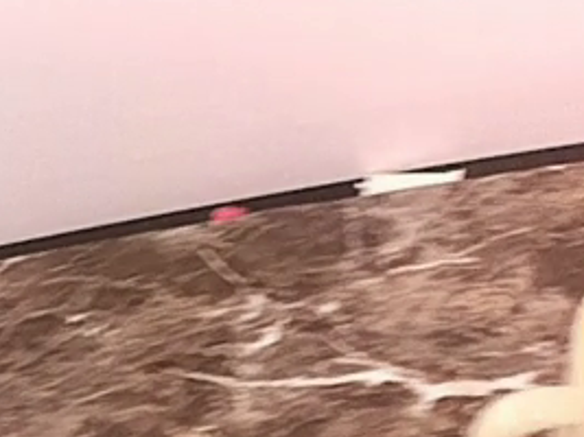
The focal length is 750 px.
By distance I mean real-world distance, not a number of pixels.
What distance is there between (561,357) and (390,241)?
0.12m

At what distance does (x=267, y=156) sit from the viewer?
0.49m

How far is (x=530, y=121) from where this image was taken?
464 mm

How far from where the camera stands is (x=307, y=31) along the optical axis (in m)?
0.43

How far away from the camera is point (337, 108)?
1.524 ft

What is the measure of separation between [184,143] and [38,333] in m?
0.16

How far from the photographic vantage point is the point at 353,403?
36.0cm

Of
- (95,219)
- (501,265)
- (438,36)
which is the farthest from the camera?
(95,219)

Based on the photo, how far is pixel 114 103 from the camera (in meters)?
0.46

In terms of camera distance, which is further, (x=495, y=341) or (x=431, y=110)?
(x=431, y=110)

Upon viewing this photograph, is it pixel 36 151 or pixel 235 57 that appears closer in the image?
pixel 235 57

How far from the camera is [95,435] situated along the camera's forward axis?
0.38 metres

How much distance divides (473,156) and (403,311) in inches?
5.58

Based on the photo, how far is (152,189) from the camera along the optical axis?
1.680 feet

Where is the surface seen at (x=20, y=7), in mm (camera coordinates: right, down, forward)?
(-156, -129, 414)

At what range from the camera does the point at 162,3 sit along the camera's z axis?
41.4cm

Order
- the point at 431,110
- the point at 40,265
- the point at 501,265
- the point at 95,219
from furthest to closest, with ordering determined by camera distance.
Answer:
the point at 95,219, the point at 40,265, the point at 431,110, the point at 501,265

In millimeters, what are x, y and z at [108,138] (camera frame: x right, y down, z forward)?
(-120, -54, 483)

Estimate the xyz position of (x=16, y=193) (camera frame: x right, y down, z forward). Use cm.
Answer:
(-19.9, -2.0, 51.9)

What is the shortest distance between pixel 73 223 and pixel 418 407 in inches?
11.96

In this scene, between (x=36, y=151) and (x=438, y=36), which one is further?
(x=36, y=151)

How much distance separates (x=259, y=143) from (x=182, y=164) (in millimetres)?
55

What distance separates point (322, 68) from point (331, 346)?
16.5cm
